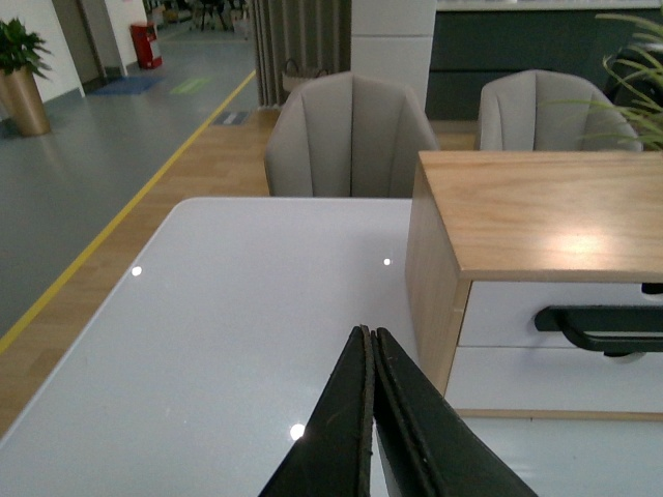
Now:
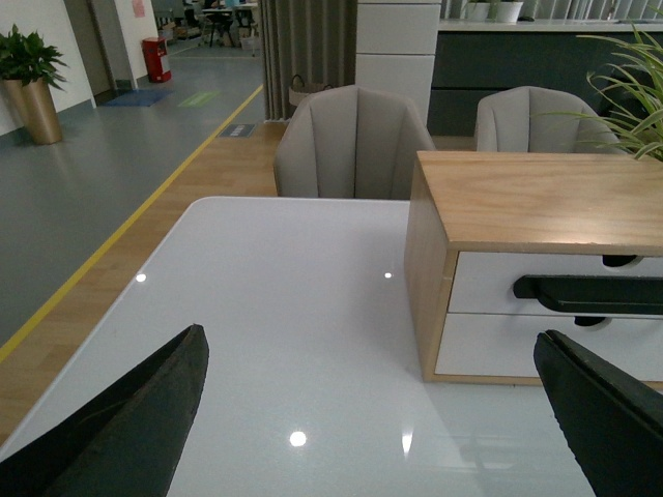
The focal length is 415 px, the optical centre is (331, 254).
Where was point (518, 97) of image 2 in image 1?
[524, 83]
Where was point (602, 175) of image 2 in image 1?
[630, 178]
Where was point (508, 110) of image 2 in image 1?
[513, 97]
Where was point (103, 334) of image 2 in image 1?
[73, 362]
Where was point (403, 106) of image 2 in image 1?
[402, 94]
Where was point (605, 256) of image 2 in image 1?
[645, 284]
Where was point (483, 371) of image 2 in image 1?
[496, 405]
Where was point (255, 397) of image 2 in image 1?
[240, 436]
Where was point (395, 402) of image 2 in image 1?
hidden
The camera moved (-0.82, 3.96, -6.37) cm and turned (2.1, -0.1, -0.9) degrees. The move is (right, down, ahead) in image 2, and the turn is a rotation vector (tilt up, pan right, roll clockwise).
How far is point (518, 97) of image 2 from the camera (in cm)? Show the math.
In image 1: (524, 83)
Lens distortion: small
With the camera's turn undone = (524, 83) rotated by (-2.1, 0.1, 0.9) degrees = (525, 103)
Parallax in x = 525 - 518 = 7 px, too small to triangulate
Estimated depth ≈ 125.6 cm
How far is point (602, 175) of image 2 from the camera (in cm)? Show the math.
In image 1: (630, 178)
Lens distortion: small
With the camera's turn undone = (630, 178) rotated by (-2.1, 0.1, 0.9) degrees = (630, 198)
Parallax in x = 630 - 602 = 28 px
Pixels from centre = 630 - 331 = 299 px
Depth = (focal length × move right - pixels from centre × move ahead) / parallax = (415 × (-0.82) - 299 × (-6.37)) / 28 = (-340.3 - (-1904.63)) / 28 = 1564.33 / 28 = 55.9 cm
